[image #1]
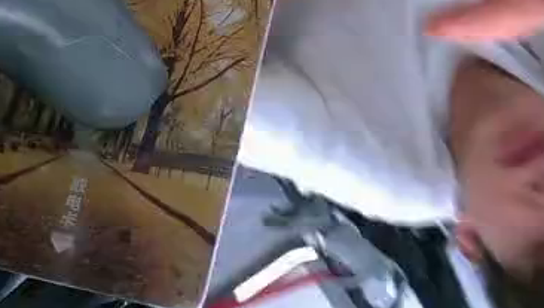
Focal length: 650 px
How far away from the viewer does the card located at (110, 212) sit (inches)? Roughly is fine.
5 inches from the camera.
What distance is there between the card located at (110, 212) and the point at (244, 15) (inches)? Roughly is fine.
2 inches
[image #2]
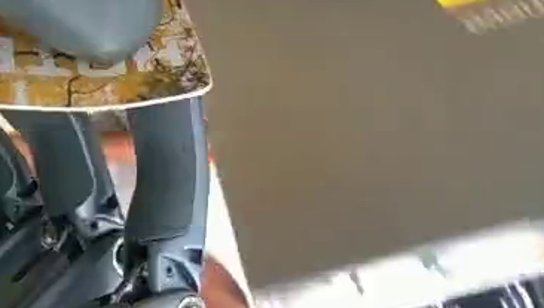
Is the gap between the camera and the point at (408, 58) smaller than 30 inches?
Yes
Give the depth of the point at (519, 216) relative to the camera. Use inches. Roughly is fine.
12 inches.
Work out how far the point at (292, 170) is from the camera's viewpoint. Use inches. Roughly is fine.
About 12 inches.
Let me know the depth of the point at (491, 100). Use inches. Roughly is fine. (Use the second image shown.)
The depth is 13 inches.
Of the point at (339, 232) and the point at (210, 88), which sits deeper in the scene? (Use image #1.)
It's the point at (339, 232).
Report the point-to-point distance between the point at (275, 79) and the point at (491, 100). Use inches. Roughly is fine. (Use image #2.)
Best guess: 4 inches.
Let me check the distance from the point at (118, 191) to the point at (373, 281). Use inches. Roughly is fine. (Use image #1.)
~67 inches
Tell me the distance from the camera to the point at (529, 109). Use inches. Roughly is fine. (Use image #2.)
It's about 13 inches away.
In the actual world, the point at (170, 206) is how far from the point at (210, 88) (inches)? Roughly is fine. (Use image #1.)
I get 1 inch.
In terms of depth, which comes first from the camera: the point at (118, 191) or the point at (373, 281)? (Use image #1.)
That would be the point at (118, 191).
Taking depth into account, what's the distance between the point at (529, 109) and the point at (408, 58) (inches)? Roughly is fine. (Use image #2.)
It comes to 2 inches.
